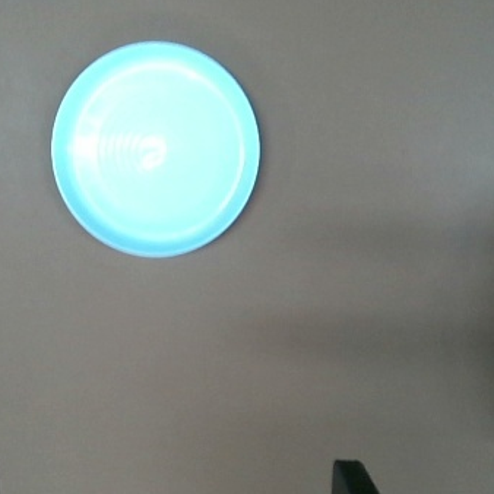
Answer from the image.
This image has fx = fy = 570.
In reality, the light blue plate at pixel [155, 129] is 0.185 m wide.
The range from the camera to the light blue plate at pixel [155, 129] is 0.511 m.
